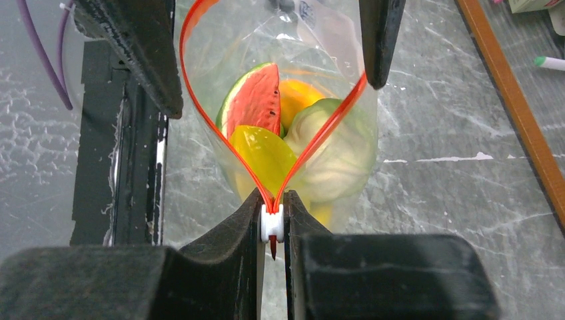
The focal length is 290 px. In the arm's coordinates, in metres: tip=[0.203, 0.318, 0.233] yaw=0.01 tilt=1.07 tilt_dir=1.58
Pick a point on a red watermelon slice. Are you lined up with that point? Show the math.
Red watermelon slice: at (252, 101)
Going straight down, the gripper lands at: (285, 208)
Error right in the picture ≈ -0.025 m
Error up in the picture ≈ 0.083 m
Picture right, in the arm's axes = (cos(yaw), sin(yaw)) = (cos(0.01), sin(0.01)) = (1.000, 0.010)
Picture up, in the arm's axes = (-sin(yaw), cos(yaw)) = (-0.010, 1.000)
Move = error right × picture right + error up × picture up = -0.025 × (1.000, 0.010) + 0.083 × (-0.010, 1.000) = (-0.026, 0.083) m
Target = tip + move = (0.203, 0.318) + (-0.026, 0.083) = (0.177, 0.401) m
Length of the move = √((-0.026)² + 0.083²) = 0.087 m
Lined up (within 0.02 m)? 0.087 ≥ 0.02, so no
